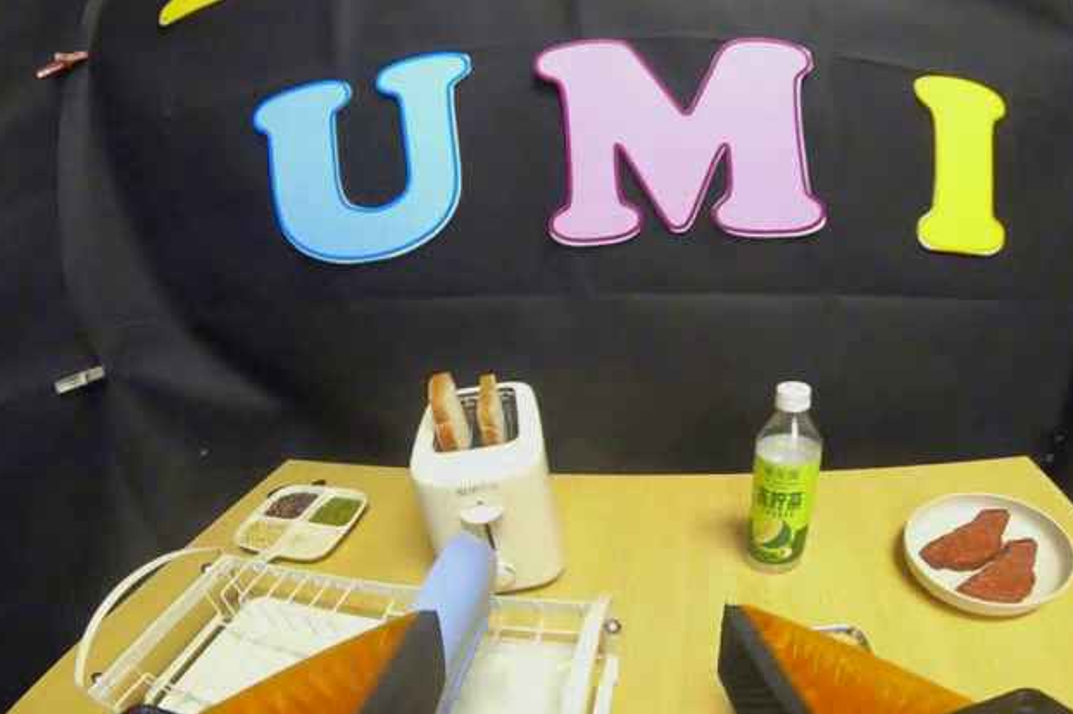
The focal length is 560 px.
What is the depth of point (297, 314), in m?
0.72
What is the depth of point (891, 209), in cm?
63.8
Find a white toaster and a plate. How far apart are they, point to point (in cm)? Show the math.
White toaster: at (482, 487), depth ≈ 45.8 cm
Plate: at (951, 509), depth ≈ 53.8 cm
Offset in the image plane ≈ 51.1 cm
Depth offset = 53.8 - 45.8 = 8.0 cm
Total distance = √(offset in the image plane² + depth offset²) = √(51.1² + 8.0²) = 51.7 cm
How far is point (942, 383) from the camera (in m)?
0.74
